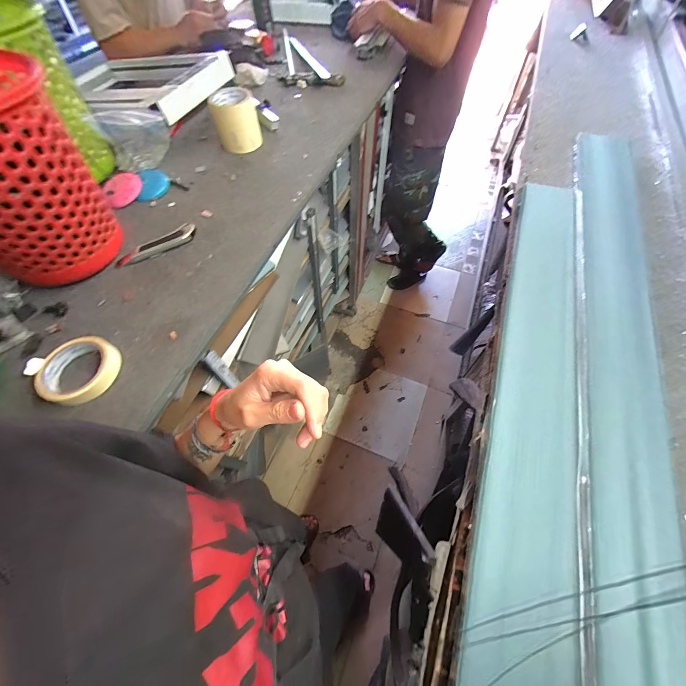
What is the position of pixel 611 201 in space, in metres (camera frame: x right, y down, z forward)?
(0.652, -0.344, 0.725)

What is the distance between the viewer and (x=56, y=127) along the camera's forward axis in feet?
1.289

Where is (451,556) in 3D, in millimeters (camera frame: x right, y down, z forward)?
(150, 293, 411)

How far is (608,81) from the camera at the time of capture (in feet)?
3.319

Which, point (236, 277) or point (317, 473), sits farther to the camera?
point (317, 473)

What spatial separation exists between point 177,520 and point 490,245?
183.5cm

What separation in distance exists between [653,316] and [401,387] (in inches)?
38.35

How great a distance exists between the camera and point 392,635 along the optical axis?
69.2 centimetres

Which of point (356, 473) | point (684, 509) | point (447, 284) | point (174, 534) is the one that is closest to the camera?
point (174, 534)

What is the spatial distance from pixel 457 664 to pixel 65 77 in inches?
41.75

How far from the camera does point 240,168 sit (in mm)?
681

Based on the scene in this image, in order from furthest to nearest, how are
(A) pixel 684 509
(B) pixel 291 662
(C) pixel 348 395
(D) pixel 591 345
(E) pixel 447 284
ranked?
(E) pixel 447 284 → (C) pixel 348 395 → (D) pixel 591 345 → (A) pixel 684 509 → (B) pixel 291 662

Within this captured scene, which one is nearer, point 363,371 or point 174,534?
point 174,534

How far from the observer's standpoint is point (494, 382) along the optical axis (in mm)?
501

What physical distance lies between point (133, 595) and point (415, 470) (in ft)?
3.970

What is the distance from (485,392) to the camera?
1.680ft

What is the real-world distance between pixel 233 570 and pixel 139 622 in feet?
0.275

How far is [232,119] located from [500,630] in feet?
3.227

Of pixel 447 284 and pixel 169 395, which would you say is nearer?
pixel 169 395

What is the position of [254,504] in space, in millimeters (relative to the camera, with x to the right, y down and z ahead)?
(-151, 273, 507)

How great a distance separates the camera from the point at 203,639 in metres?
0.207

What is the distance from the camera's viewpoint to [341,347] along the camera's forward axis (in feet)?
5.167

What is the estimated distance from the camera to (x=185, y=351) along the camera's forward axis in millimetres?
451
